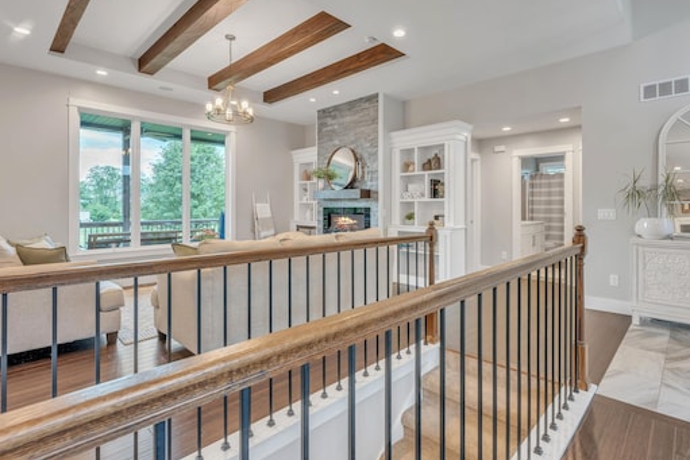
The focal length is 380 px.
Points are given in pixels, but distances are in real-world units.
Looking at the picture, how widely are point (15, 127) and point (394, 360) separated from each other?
5241 mm

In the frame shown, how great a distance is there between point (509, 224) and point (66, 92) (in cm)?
667

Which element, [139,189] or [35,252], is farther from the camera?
[139,189]

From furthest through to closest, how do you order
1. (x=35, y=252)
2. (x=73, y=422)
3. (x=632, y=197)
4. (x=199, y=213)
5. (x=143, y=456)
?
(x=199, y=213) → (x=632, y=197) → (x=35, y=252) → (x=143, y=456) → (x=73, y=422)

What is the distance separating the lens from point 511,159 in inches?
243

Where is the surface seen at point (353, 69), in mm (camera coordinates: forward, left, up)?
(4849, -121, 2056)

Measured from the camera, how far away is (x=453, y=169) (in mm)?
5068

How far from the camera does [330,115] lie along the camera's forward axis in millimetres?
6465

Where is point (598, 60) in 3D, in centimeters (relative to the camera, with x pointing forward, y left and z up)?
(392, -275, 184)

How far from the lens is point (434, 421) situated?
2.39 meters

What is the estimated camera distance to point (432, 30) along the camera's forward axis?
143 inches

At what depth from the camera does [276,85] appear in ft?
19.7

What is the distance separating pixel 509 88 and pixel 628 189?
1836 mm

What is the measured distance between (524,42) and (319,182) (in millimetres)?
4010

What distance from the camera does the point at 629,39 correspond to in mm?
3681

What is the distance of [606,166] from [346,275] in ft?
9.96

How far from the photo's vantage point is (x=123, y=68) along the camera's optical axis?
4975mm

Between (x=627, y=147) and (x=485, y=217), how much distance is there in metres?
2.85

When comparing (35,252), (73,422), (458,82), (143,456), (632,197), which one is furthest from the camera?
(458,82)

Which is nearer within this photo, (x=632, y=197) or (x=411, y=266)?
(x=632, y=197)

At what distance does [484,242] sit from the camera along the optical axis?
21.4 ft

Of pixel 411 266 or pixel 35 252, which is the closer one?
pixel 35 252

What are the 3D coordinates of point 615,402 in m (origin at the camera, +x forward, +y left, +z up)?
(2.16, -1.60, -1.02)
